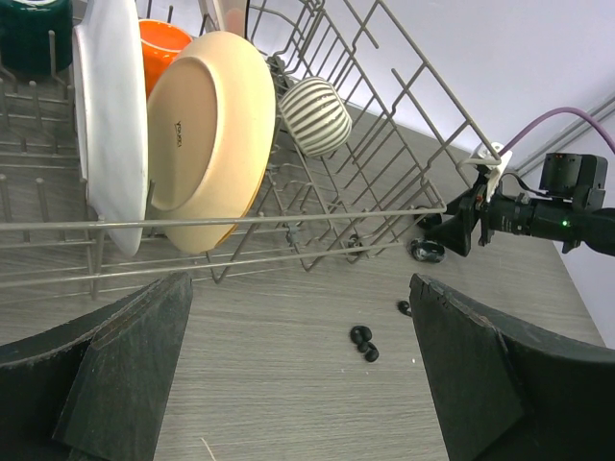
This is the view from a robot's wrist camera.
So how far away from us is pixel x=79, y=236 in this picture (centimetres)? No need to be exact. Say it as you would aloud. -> thirty-seven centimetres
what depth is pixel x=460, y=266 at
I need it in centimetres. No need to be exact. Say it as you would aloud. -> sixty-five centimetres
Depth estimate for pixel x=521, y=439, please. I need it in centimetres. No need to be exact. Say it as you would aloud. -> seven centimetres
